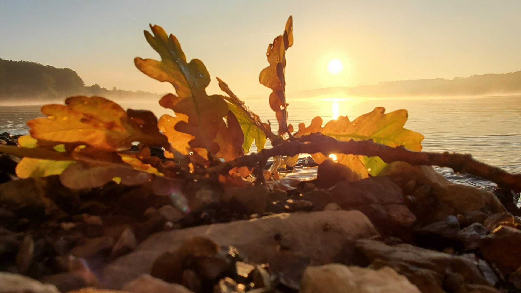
[request] Estimate the distance between the camera and the pebble at (93, 247).
(1) 88.1 cm
(2) 19.1 cm
(3) 41.1 cm
[reply] (2) 19.1 cm
[request] At what distance from the camera does the brown withered leaf at (95, 125) appear?
(1) 139.1 cm
(2) 78.2 cm
(3) 24.7 cm
(4) 44.0 cm
[reply] (3) 24.7 cm
[request] What distance separates the rock at (259, 242) from the pebble at (93, 247)?
(1) 7.9 cm
(2) 35.2 cm
(3) 16.7 cm
(4) 74.2 cm
[reply] (1) 7.9 cm
